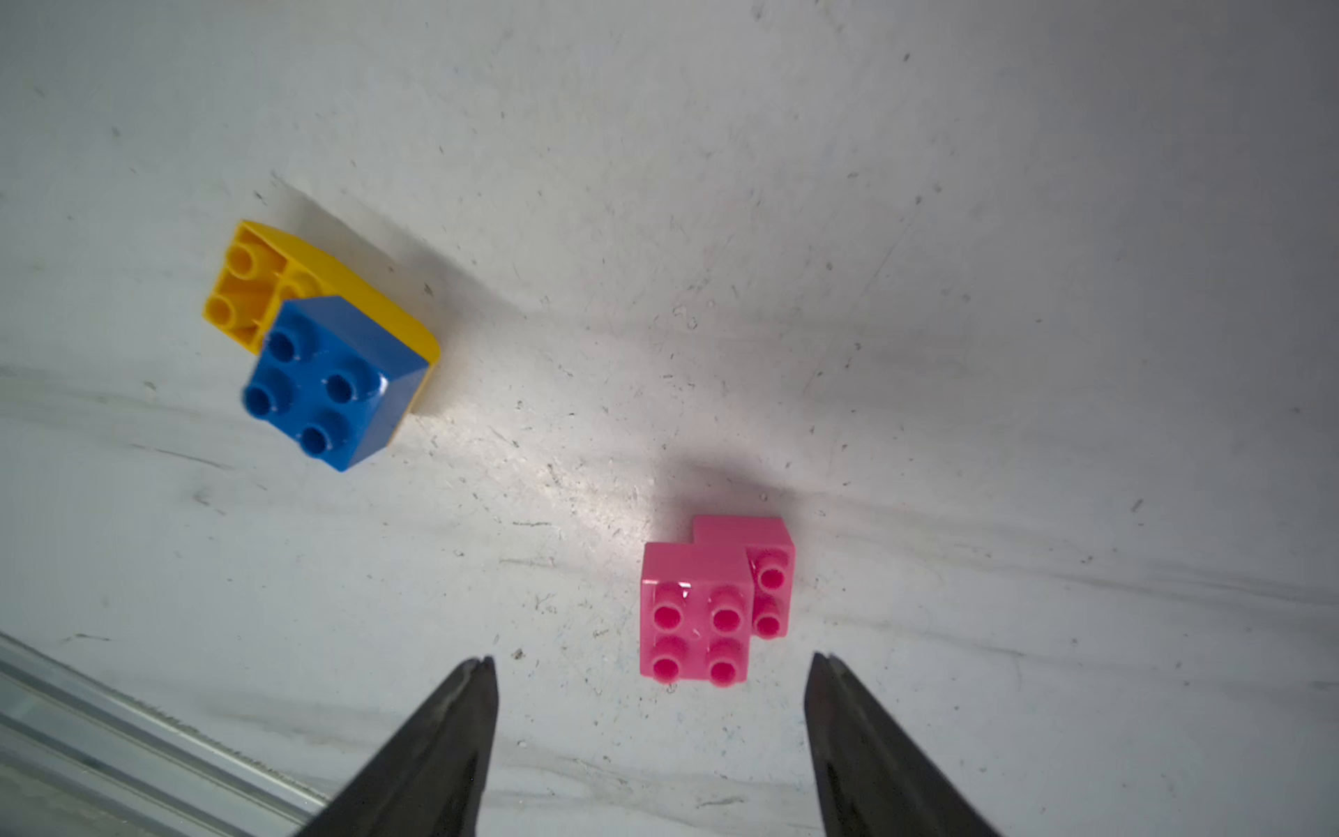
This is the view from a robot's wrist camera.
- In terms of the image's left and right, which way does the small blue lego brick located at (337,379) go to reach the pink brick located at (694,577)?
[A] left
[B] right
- [B]
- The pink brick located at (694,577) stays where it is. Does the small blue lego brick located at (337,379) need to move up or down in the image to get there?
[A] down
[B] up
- [A]
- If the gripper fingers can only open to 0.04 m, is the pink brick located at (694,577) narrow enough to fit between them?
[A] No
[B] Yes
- [B]
